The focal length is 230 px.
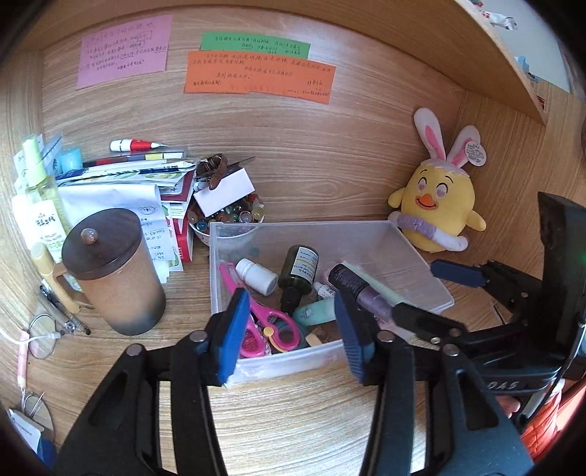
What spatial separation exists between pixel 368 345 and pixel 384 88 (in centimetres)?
38.6

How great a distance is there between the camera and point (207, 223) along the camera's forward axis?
0.275 metres

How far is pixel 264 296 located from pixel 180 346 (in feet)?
0.667

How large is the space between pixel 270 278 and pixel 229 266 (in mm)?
54

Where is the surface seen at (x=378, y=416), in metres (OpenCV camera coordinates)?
(0.025, 0.052, 0.046)

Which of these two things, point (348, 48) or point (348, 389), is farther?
point (348, 48)

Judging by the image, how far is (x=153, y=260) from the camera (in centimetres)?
25.0

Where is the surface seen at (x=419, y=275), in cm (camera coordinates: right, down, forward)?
(16.8, 5.1, 26.1)

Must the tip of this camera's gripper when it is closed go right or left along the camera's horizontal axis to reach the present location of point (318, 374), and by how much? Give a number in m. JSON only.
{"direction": "right", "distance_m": 0.027}

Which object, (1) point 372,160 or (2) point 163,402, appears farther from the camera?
(1) point 372,160

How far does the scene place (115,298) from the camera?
0.480ft

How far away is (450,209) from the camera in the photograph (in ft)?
1.044

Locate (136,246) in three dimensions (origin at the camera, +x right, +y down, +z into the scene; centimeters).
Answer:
(-13.0, 0.9, 15.4)

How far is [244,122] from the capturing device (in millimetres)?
285

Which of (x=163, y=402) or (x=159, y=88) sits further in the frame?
(x=159, y=88)

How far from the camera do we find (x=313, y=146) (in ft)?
1.111

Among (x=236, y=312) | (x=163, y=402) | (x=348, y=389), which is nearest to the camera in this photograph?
(x=236, y=312)

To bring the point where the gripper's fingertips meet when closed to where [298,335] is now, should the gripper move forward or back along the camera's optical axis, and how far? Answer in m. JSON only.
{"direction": "forward", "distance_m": 0.079}

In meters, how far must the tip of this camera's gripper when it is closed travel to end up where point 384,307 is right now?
0.121

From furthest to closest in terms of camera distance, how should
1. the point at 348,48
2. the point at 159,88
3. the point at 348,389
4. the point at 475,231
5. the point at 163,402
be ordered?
1. the point at 475,231
2. the point at 348,48
3. the point at 159,88
4. the point at 348,389
5. the point at 163,402

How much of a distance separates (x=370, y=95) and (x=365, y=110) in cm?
2.9

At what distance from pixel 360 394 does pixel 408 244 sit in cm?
20.4

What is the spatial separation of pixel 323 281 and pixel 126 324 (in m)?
0.234

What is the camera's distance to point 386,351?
2.73 inches

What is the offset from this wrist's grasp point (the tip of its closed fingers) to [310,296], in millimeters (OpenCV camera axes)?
(21, 37, 132)

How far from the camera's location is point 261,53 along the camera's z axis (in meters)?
0.223

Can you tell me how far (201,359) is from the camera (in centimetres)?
6.8
